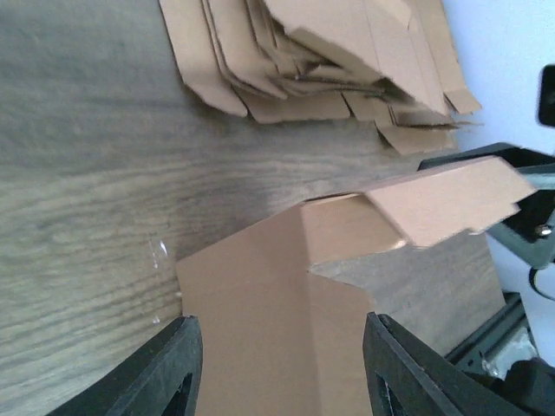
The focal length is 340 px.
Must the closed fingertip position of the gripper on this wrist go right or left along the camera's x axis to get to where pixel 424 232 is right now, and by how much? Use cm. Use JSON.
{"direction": "right", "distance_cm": 5.1}

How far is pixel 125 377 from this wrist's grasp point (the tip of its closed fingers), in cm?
4.5

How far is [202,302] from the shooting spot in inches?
9.79

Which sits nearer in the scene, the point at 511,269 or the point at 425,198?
the point at 425,198

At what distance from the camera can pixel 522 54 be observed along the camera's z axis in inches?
24.34

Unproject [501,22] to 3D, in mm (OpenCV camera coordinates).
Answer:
(417, -356, 635)

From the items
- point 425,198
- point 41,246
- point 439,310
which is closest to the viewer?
point 425,198

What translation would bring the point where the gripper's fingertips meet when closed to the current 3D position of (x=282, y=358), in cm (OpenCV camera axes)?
(0.0, 3.7, 7.0)

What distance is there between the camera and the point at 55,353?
25.0 centimetres

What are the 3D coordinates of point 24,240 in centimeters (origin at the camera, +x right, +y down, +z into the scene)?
(-19.4, 2.2, 25.4)

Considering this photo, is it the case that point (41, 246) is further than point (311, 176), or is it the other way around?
point (311, 176)

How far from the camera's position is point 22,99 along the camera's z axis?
0.891ft

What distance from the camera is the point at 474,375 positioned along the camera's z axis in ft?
1.62

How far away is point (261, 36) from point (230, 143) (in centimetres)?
14.4

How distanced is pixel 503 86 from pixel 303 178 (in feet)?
1.65

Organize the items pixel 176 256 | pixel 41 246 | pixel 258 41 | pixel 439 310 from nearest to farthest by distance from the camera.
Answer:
pixel 41 246 < pixel 176 256 < pixel 258 41 < pixel 439 310

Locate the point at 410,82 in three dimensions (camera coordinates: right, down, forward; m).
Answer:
(0.198, -0.196, 0.516)

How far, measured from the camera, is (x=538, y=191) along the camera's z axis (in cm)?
21.3

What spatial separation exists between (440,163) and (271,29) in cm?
28.9

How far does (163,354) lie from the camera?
0.226ft

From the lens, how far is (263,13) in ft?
1.38

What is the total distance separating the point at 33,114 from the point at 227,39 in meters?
0.22

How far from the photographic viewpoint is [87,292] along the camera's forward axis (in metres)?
0.27

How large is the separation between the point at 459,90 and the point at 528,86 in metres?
0.11

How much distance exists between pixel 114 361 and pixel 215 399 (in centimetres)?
10.3

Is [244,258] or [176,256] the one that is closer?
[244,258]

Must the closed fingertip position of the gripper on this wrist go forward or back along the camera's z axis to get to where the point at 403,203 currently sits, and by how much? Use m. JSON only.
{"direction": "forward", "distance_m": 0.034}
